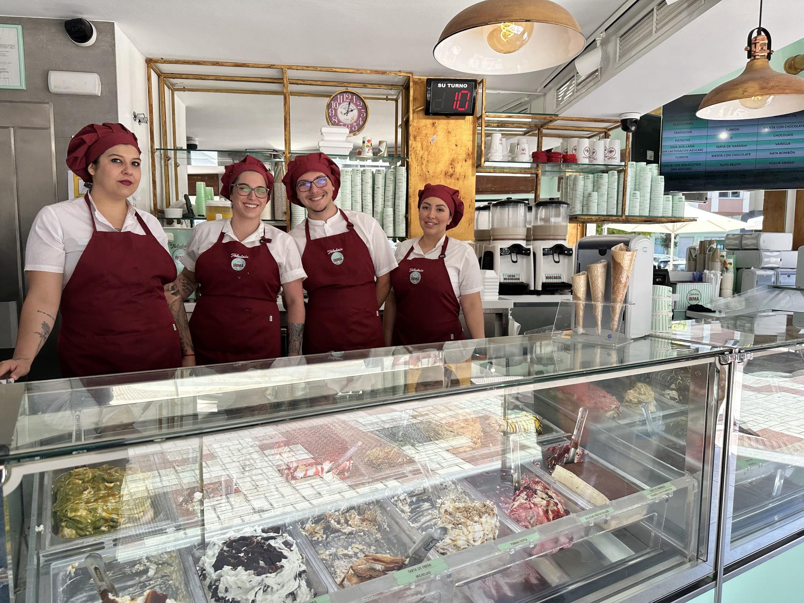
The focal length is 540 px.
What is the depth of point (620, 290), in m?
1.636
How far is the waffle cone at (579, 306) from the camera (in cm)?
170.4
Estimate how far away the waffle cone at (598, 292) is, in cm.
167.2
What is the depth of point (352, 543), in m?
1.197
